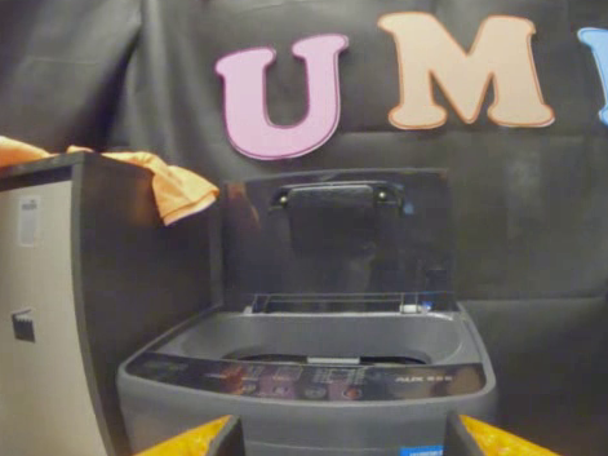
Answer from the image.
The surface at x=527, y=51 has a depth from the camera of 70.7 cm.
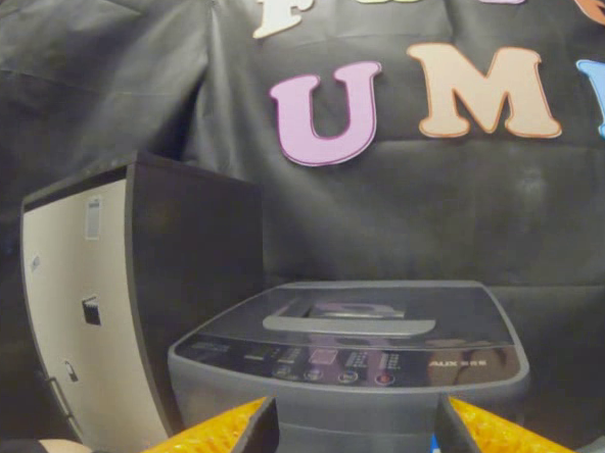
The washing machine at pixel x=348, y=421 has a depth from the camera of 22.0 cm.
